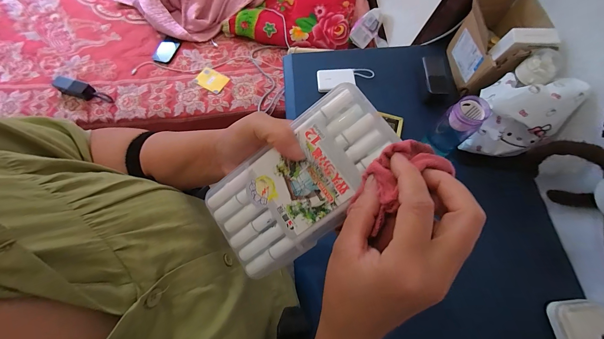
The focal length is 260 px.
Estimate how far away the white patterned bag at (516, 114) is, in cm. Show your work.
Edges: (458, 148), (590, 86)
True size ≈ 31.9 cm
Size in pixels = √((590 − 458)² + (148 − 86)²) = 146 px
Distance from the camera = focal length × true size / size in pixels = 260 × 31.9 / 146 = 56.8 cm
